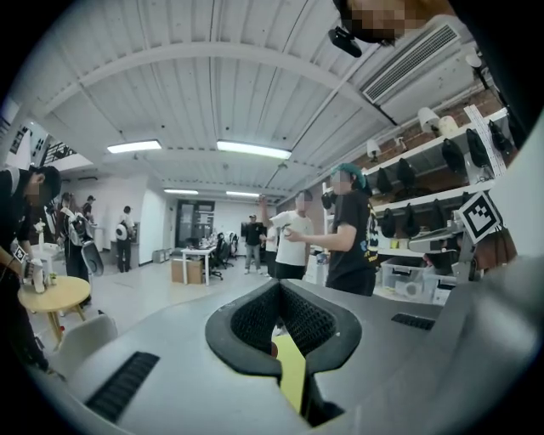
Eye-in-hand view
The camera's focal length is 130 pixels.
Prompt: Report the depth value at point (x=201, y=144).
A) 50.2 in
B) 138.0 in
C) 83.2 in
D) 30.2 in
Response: C

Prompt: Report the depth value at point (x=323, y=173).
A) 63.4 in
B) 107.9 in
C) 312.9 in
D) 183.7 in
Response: B

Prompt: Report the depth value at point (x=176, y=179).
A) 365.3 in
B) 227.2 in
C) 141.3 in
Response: C

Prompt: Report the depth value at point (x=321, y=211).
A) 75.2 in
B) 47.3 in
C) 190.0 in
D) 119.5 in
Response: D

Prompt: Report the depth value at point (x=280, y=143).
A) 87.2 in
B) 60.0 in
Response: A

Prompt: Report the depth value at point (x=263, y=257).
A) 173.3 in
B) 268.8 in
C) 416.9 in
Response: A

